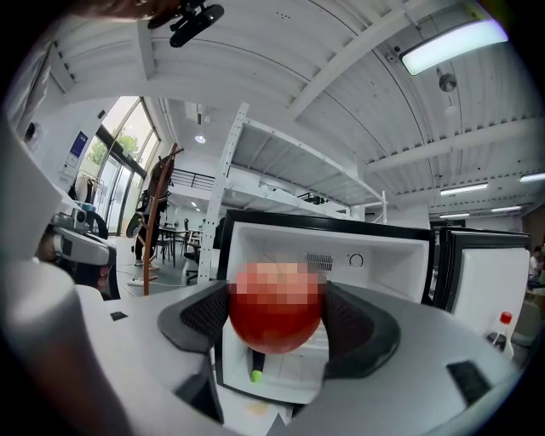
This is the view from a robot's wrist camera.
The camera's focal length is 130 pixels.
Locate the apple and estimate the distance from the camera (meters). Answer: x=275, y=308, 0.07 m
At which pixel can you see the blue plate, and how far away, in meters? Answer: This photo doesn't show any blue plate.
